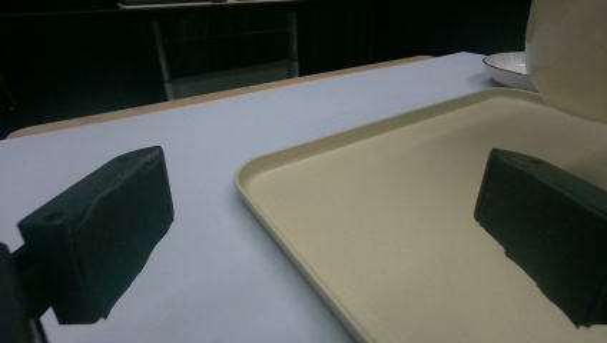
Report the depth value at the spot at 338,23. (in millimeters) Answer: 1907
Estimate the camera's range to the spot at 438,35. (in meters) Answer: 1.276
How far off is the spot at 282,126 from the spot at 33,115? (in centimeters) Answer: 176.7
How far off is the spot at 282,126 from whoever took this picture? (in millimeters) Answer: 338
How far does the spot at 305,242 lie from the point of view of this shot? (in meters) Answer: 0.183
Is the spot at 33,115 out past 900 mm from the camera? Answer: yes
